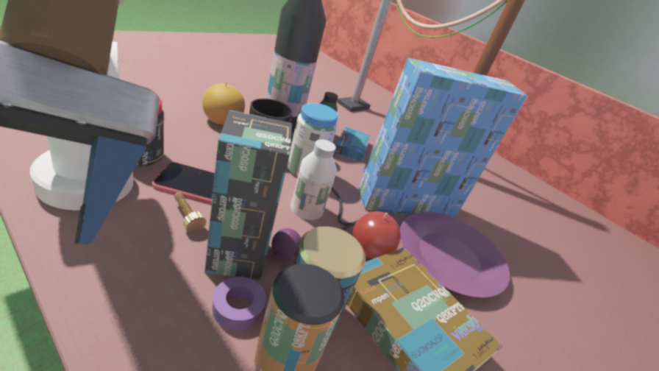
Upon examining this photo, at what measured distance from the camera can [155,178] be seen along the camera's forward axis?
1.883 ft

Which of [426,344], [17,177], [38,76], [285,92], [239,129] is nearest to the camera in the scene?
[38,76]

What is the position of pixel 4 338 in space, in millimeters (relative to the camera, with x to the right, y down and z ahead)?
(-852, 402, 988)

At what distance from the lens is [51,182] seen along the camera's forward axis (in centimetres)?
47.7

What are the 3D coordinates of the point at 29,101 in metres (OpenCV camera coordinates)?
(-0.163, -0.045, 0.205)

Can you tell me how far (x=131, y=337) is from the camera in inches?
15.08

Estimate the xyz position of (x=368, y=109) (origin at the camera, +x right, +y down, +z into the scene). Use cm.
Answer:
(10.9, -21.0, 104.1)

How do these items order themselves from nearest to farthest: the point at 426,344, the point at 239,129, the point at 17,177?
the point at 239,129
the point at 426,344
the point at 17,177

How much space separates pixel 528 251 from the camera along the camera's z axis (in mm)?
688

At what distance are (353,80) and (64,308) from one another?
39.29 inches

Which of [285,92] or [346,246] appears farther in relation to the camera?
[285,92]

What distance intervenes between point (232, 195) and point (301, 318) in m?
0.16

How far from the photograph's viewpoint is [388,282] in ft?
1.61

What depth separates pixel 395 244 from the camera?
53.8 cm

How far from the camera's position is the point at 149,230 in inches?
19.73

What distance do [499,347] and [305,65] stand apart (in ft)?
1.86

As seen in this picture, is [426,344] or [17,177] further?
[17,177]

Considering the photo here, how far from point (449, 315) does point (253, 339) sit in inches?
9.44

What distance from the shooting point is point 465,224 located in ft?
2.21

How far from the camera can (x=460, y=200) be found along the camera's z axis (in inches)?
26.75

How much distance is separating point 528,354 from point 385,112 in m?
0.71

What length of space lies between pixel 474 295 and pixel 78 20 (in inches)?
21.02
